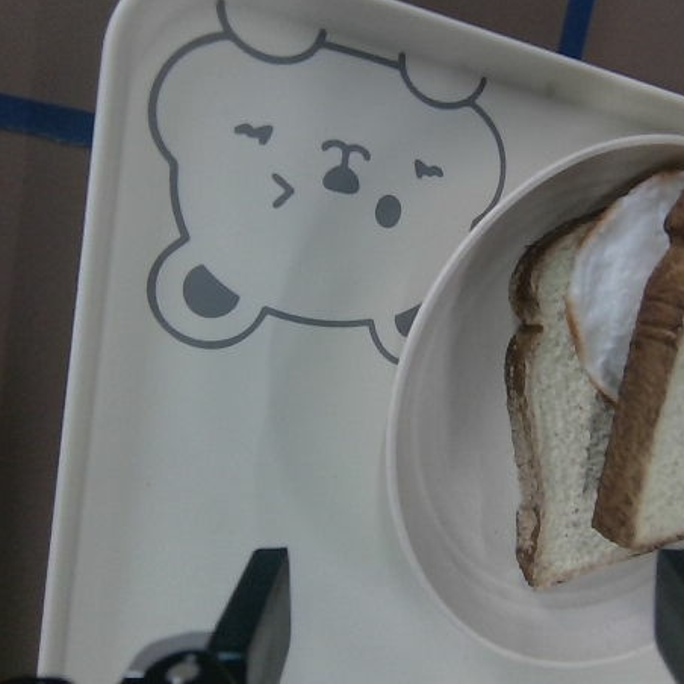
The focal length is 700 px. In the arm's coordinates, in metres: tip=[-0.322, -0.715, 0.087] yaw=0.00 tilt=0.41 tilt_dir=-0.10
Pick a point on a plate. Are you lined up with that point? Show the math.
Plate: pixel (451, 475)
Where the gripper would land: (348, 457)
Offset right in the picture ≈ 0.039 m
Offset up in the picture ≈ -0.013 m
Picture right, in the arm's axes = (cos(yaw), sin(yaw)) = (cos(0.00), sin(0.00)) = (1.000, 0.000)
Picture up, in the arm's axes = (-sin(yaw), cos(yaw)) = (0.000, 1.000)
Move = offset right · picture right + offset up · picture up = 0.039 · (1.000, 0.000) + (-0.013) · (0.000, 1.000) = (0.039, -0.013) m
Goal = tip + move = (-0.322, -0.715) + (0.039, -0.013) = (-0.283, -0.728) m
Distance to move = √(0.039² + (-0.013)²) = 0.041 m
Lined up (within 0.02 m)? 0.041 ≥ 0.02, so no
